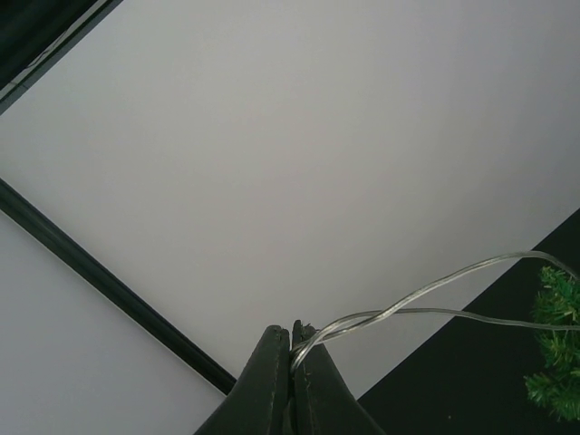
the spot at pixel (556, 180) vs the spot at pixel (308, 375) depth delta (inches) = 29.3
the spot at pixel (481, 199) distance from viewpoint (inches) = 31.1
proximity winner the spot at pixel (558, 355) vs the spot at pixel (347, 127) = spot at pixel (558, 355)
